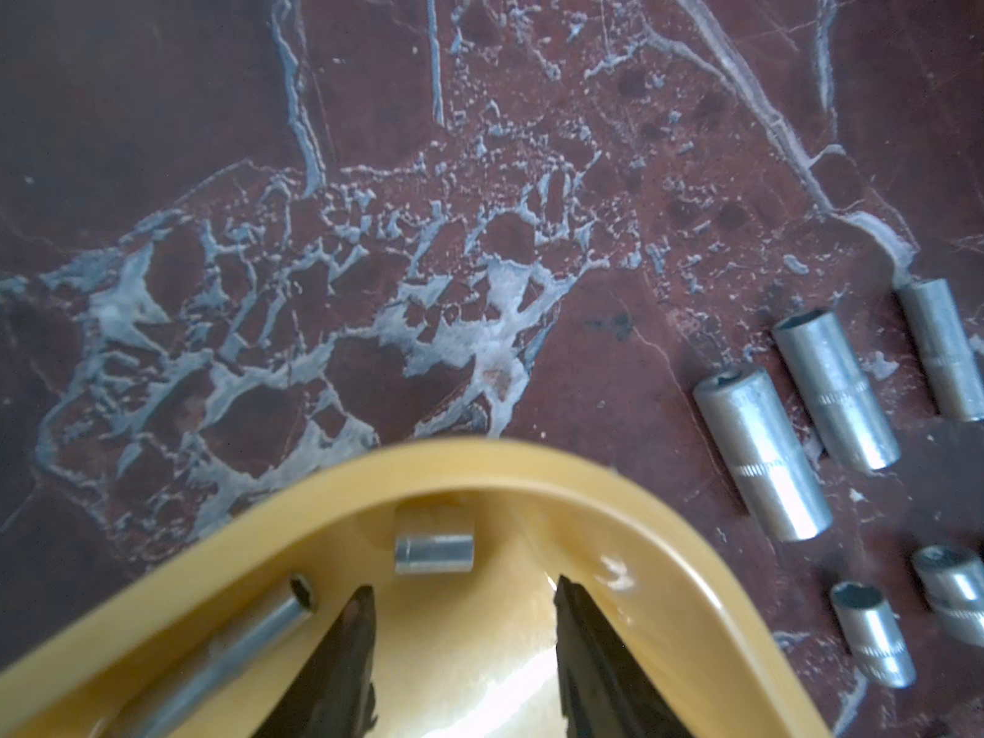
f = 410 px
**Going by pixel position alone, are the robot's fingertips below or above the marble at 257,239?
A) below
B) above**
A

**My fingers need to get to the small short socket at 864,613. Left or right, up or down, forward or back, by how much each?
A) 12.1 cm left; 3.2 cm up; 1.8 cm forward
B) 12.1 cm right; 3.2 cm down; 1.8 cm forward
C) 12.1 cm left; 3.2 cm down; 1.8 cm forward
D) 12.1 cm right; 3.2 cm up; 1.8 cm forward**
B

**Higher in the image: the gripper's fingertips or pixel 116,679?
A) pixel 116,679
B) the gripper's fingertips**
B

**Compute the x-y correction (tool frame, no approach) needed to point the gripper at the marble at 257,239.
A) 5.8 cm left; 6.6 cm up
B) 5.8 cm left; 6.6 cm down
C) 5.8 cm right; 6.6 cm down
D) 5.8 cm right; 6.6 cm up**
A

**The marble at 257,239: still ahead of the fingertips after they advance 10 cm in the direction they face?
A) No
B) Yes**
A

